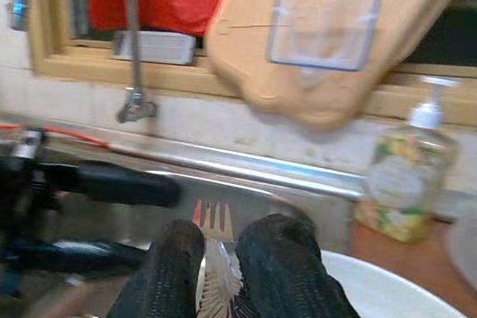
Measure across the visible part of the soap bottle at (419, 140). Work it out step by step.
Real span ≈ 17.9 cm
Endpoints: (386, 234), (441, 79)
Span in pixels = √((441 − 386)² + (234 − 79)²) = 164 px
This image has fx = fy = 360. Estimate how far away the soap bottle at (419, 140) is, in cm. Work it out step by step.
Depth = focal length × real span ÷ span in pixels = 360 × 17.9 ÷ 164 = 39.3 cm
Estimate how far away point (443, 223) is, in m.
0.464
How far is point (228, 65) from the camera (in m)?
0.576
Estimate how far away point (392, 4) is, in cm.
45.9
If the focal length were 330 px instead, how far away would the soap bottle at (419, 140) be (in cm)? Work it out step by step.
Depth = focal length × real span ÷ span in pixels = 330 × 17.9 ÷ 164 = 36.0 cm
